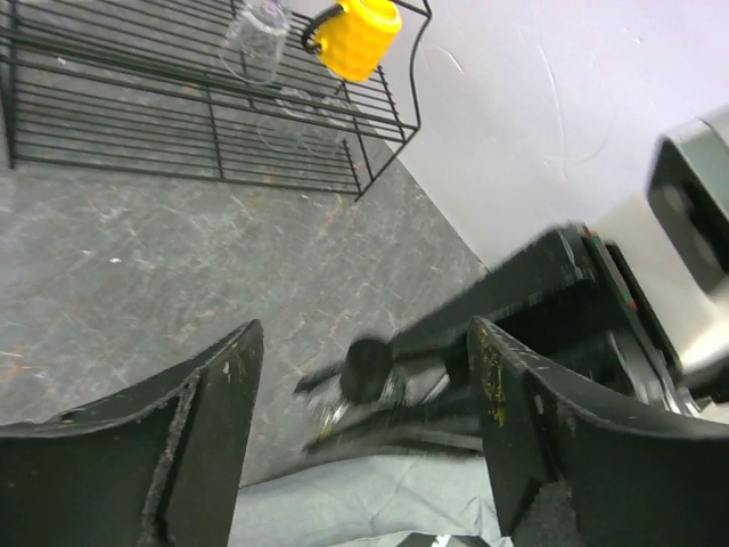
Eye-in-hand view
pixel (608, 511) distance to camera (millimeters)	67
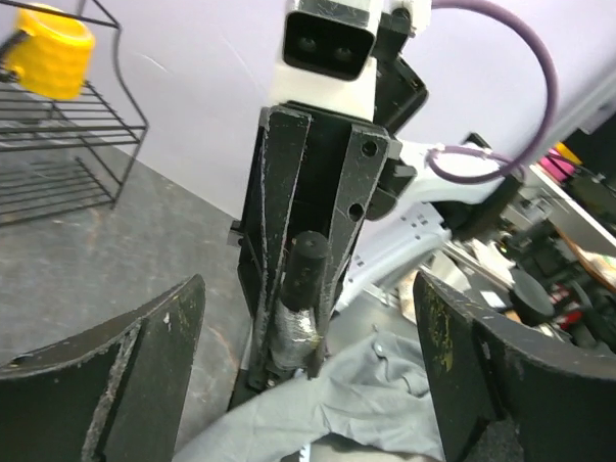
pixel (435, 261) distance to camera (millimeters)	985
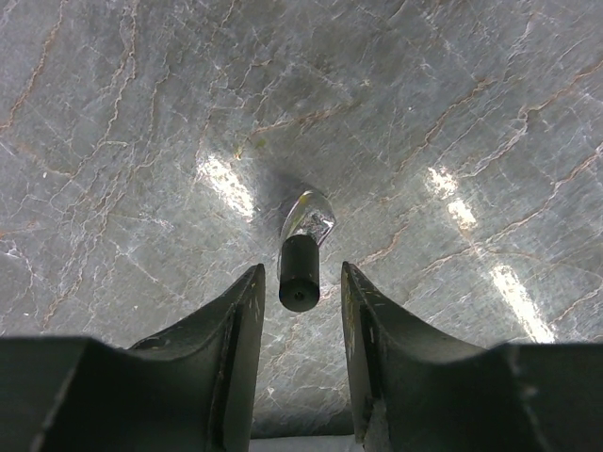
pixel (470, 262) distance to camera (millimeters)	200
